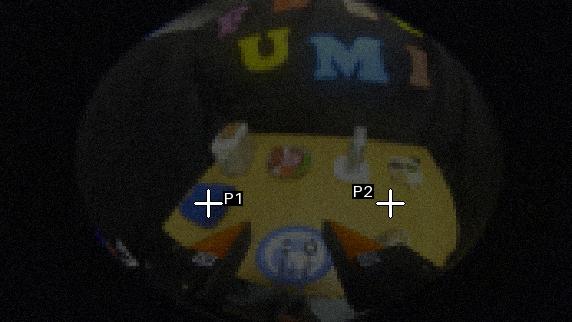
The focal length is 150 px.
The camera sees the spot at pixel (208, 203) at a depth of 44.6 cm.
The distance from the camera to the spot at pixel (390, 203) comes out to 42.6 cm.
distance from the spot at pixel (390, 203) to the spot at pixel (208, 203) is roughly 65.3 cm
